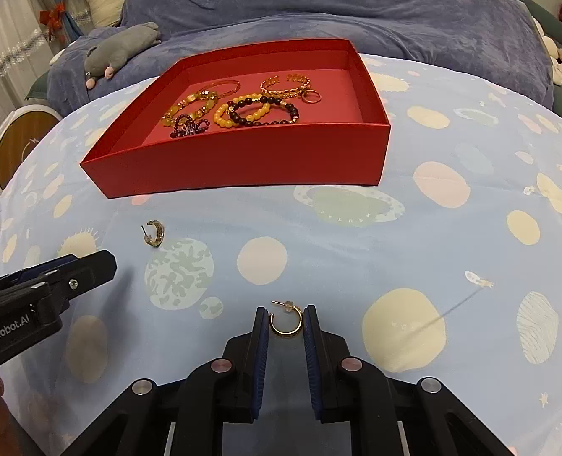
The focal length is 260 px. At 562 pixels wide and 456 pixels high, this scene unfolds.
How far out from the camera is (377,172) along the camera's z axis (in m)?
0.160

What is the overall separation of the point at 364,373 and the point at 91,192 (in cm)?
29.2

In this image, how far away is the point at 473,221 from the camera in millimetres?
146

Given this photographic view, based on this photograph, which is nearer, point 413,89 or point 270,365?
point 270,365

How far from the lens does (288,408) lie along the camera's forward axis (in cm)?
10.1

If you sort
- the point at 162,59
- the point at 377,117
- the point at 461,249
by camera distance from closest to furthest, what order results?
the point at 461,249
the point at 377,117
the point at 162,59

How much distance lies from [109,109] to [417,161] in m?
0.515

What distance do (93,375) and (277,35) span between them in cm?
93.8

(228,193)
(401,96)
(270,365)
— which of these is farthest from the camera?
(401,96)

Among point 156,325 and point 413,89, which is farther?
point 413,89

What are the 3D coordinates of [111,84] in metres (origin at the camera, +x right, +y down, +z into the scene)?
(-0.720, -0.635, 0.809)

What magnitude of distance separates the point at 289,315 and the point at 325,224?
2.42 inches

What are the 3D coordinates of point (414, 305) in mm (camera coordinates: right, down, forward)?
(72, 40, 121)

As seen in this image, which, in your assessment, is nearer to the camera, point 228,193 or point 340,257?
point 340,257

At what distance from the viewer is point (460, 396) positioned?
87mm

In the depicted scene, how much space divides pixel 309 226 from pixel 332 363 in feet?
0.307

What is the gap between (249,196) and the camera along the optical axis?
7.14 inches

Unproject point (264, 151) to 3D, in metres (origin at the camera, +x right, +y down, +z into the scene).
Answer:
(-0.010, -0.048, 0.158)

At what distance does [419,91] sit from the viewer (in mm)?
264

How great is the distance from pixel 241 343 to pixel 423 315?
0.311 ft

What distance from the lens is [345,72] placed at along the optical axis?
299mm

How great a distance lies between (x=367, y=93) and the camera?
7.48 inches

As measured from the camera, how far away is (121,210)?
19.7cm
